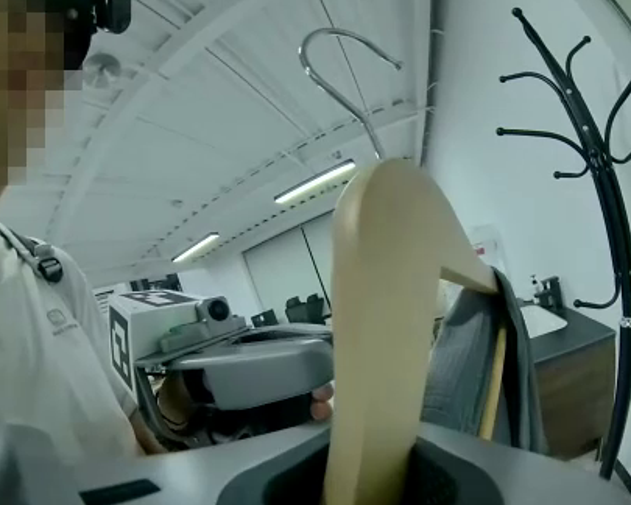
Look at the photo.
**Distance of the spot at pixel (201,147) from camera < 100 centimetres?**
nope

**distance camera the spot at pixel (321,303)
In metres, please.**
Roughly 4.733 metres from the viewpoint.

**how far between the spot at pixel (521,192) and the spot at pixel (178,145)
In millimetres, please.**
That's roughly 2830 millimetres.

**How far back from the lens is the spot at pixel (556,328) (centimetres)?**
Estimated at 68.1 centimetres.

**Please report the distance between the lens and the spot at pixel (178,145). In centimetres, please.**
It's about 217.8 centimetres away.

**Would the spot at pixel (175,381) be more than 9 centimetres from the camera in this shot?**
yep

